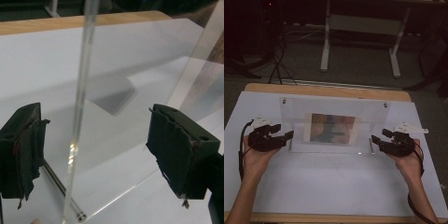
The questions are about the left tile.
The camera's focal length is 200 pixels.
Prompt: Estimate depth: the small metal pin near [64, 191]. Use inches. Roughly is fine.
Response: About 7in

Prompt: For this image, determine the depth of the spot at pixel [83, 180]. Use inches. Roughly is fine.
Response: About 8in

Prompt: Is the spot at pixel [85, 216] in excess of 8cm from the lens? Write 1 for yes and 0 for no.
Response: 1

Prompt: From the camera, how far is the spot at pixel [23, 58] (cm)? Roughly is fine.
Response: About 28cm

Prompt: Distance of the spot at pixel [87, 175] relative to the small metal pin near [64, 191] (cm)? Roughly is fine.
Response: About 3cm

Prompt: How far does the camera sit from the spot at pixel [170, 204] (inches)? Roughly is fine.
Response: About 8in

